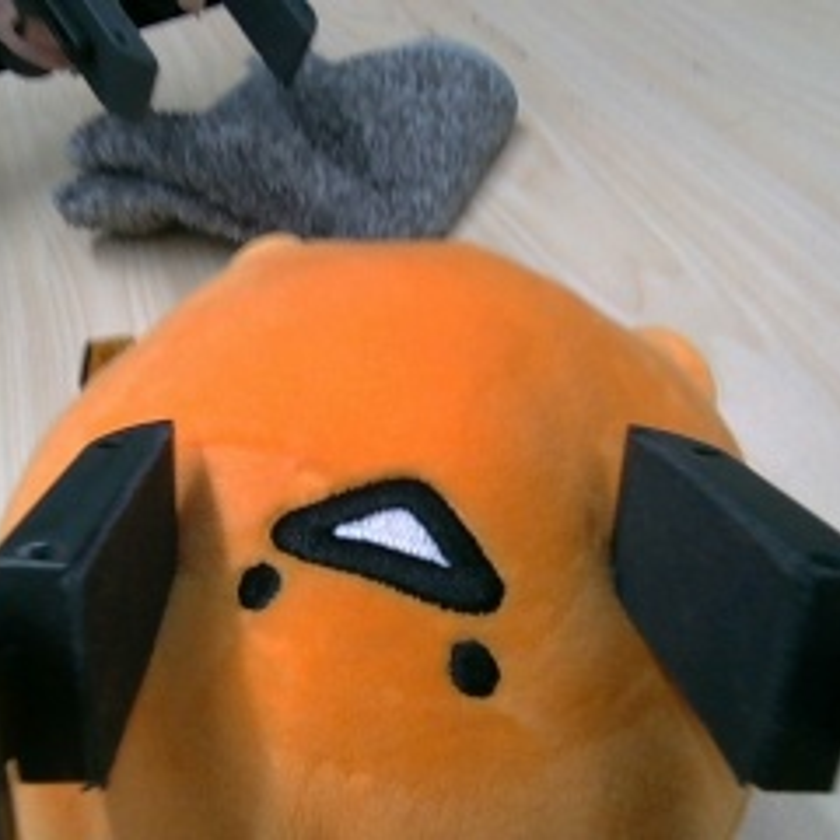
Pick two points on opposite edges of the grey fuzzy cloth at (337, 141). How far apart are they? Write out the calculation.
Real span ~ 16.7 cm
Endpoints: (70, 146), (504, 138)
Span in the image = sqrt((504 - 70)**2 + (146 - 138)**2) = 434 px
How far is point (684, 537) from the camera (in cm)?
8.1
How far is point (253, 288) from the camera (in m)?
0.13
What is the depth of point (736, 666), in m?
0.07
